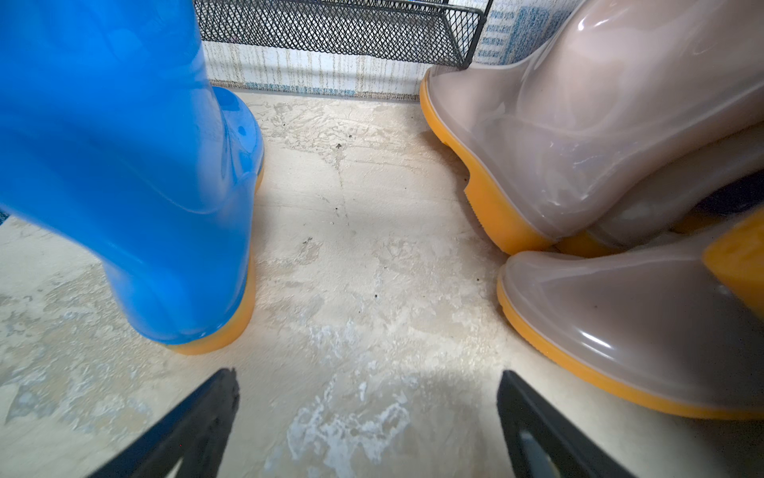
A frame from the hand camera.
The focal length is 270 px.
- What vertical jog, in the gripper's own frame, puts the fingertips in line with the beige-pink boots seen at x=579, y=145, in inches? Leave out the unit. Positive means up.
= 2.3
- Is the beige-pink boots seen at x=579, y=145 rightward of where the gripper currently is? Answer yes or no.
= yes
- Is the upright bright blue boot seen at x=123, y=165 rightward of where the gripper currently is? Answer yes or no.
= no
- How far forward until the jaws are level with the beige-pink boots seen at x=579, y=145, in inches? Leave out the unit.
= 4.1
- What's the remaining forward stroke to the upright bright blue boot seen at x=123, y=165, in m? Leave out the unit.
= 0.015
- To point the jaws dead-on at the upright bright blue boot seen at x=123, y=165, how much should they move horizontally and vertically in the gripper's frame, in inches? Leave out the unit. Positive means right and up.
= [-2.8, 2.7]
